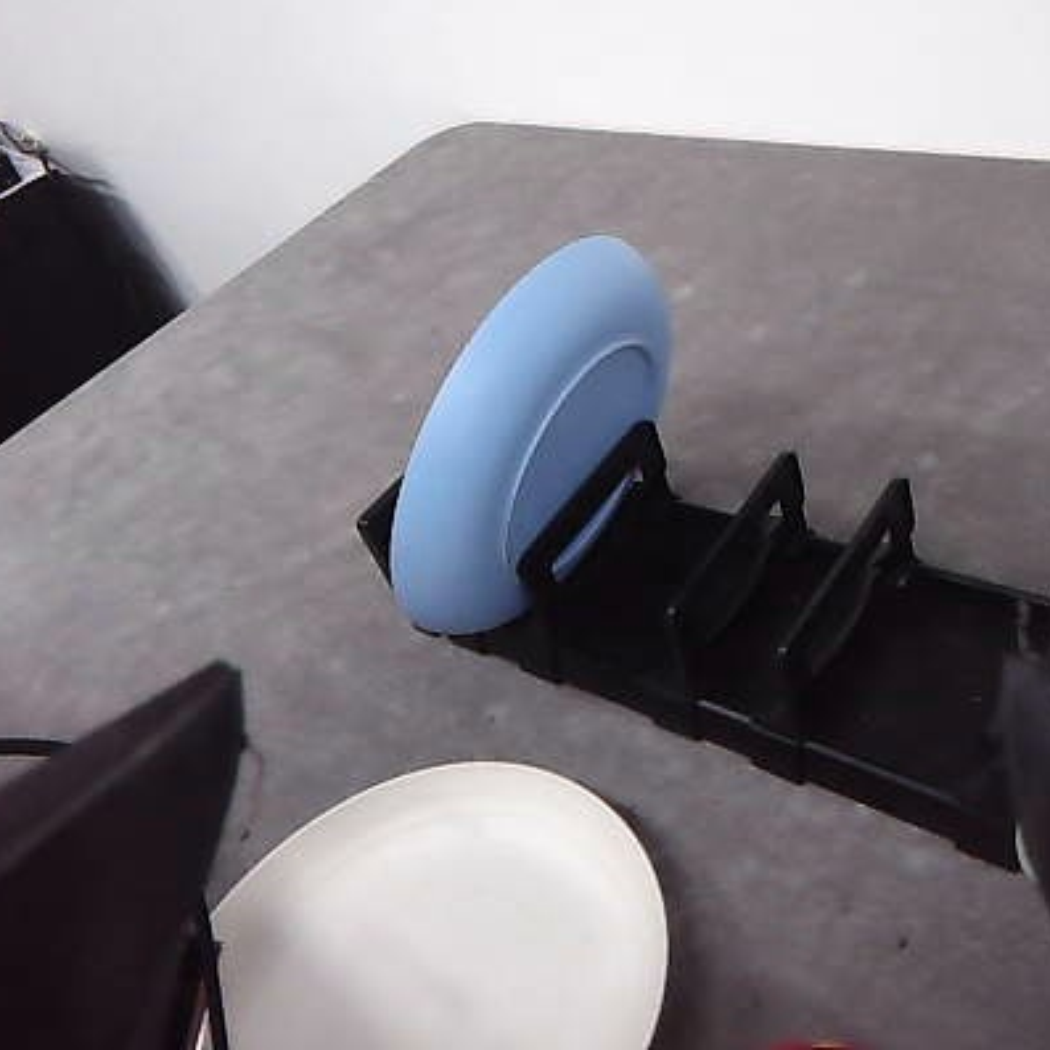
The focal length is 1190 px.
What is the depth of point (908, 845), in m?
0.457
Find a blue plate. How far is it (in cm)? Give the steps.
Location: (562, 368)
Edge pixels: (404, 611), (644, 259)
Size in the image = √((644 − 404)² + (611 − 259)²) = 426 px
Physical size ≈ 18.5 cm
Depth = focal length × physical size / size in the image = 1190 × 18.5 / 426 = 51.7 cm
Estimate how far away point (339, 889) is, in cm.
50.6
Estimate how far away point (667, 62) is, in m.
0.954
